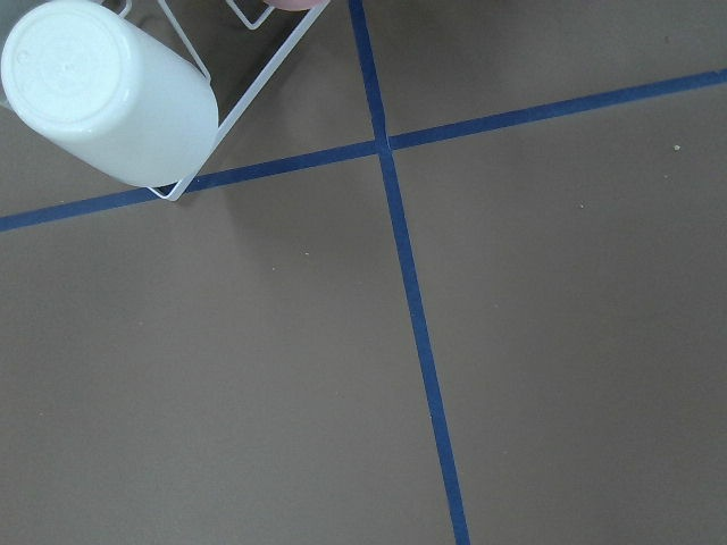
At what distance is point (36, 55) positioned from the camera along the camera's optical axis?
0.21 m

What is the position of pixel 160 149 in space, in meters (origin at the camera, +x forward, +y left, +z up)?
(0.252, 0.097, 0.060)

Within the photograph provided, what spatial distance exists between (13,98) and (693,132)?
1.311ft

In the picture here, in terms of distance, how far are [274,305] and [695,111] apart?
1.056ft

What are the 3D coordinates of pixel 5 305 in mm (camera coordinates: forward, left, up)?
(379, 258, -22)

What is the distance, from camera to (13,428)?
0.38 m

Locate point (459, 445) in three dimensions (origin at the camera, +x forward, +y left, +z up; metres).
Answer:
(0.372, -0.067, -0.120)

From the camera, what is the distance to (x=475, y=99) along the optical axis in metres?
0.37

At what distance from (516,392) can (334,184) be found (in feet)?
0.64

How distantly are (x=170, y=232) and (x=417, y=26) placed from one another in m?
0.23

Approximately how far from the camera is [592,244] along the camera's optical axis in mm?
367

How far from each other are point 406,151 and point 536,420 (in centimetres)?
20.9

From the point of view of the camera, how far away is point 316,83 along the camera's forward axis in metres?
0.37

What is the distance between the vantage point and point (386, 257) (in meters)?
0.37

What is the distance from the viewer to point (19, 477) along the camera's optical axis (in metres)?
0.38

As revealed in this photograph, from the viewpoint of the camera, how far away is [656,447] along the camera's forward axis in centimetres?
36.8

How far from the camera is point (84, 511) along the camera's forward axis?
380 mm

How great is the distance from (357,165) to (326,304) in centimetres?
10.1
